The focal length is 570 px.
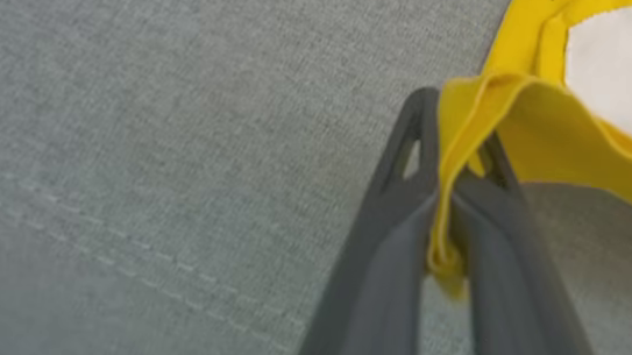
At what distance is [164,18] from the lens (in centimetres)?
16.5

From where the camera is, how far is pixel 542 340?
61 millimetres

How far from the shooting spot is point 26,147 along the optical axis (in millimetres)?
159

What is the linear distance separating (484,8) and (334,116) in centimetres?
6.2

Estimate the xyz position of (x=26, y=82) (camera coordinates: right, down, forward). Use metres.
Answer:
(-0.075, -0.026, 0.161)

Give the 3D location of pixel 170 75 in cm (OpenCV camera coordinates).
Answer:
(-4.0, -2.9, 16.4)

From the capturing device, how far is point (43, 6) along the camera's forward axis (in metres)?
0.164

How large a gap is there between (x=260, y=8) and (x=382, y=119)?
0.160 ft

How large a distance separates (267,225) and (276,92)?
0.037m

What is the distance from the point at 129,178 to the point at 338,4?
0.075 m

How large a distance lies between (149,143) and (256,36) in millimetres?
41

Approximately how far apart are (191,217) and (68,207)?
0.097ft

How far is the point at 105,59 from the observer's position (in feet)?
0.535

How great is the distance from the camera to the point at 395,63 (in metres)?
0.168

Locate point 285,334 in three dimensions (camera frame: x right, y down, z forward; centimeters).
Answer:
(-0.7, 4.0, 16.1)

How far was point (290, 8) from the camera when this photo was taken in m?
0.168

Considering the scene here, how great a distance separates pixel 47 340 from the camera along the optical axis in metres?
0.153

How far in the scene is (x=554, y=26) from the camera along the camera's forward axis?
0.563 ft
